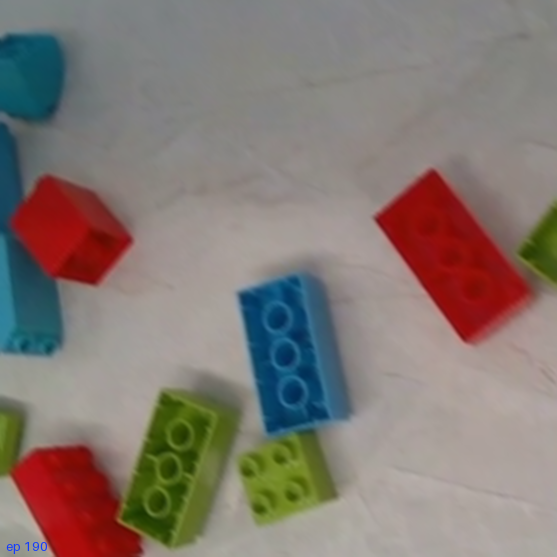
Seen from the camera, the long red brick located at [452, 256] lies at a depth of 305 millimeters.
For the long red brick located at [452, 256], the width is 32 millimeters.
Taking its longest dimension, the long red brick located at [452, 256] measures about 66 millimeters.
